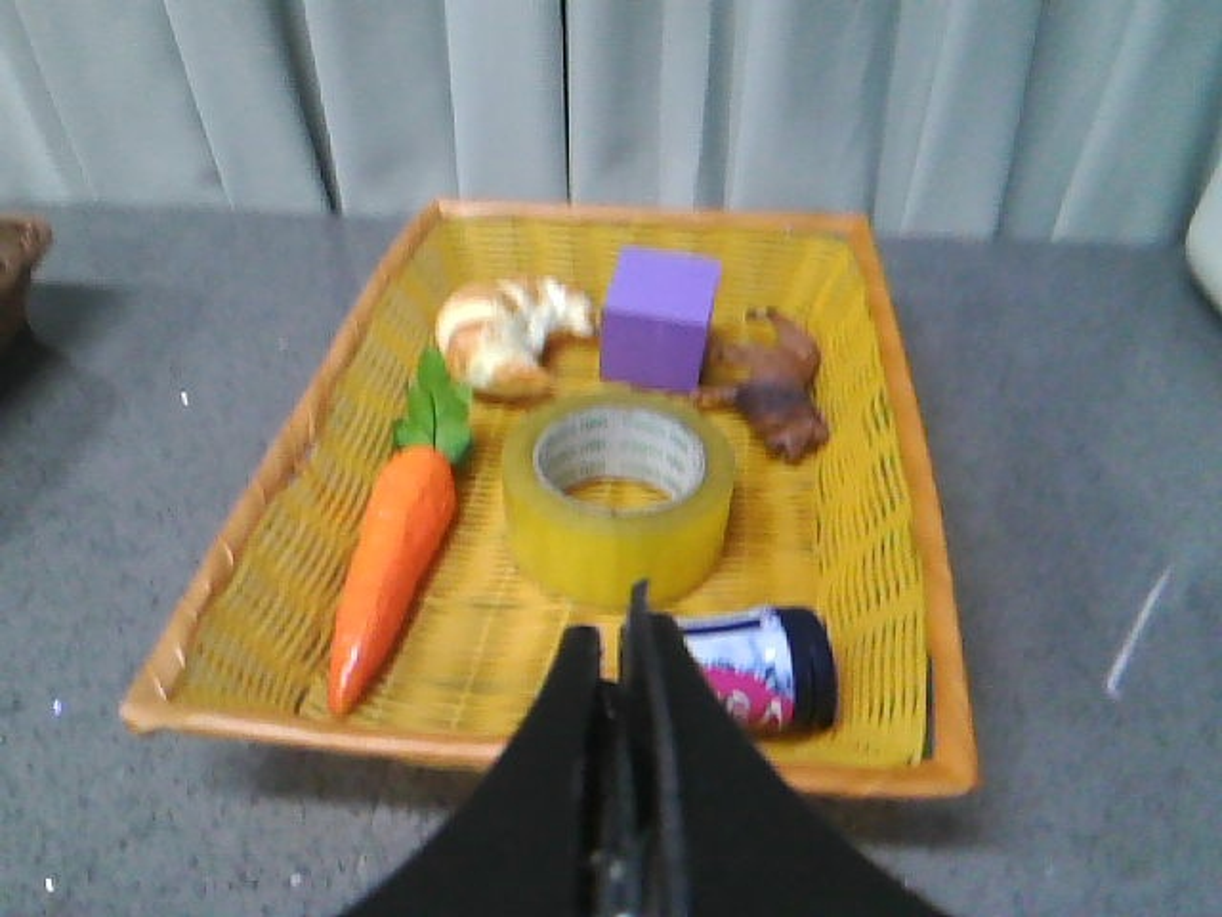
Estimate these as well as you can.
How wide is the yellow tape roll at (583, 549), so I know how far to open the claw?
about 10.1 cm
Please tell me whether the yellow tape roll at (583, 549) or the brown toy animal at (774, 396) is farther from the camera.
the brown toy animal
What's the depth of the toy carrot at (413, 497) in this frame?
about 44.1 cm
